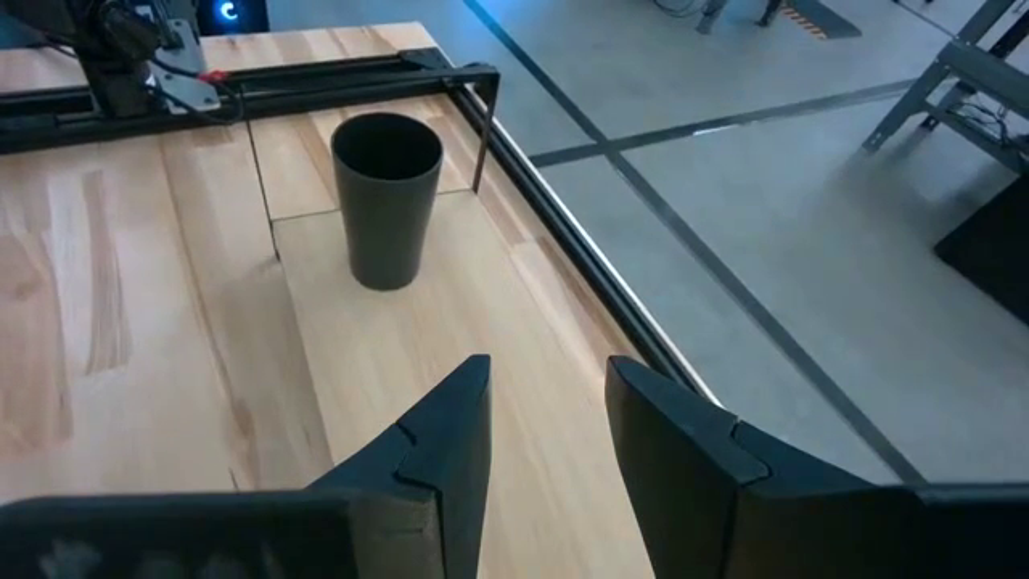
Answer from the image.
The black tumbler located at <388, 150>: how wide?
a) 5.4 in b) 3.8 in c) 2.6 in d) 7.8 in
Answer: c
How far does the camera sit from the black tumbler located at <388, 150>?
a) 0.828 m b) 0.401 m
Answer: b
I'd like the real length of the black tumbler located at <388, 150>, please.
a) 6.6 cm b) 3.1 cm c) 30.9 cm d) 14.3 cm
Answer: d
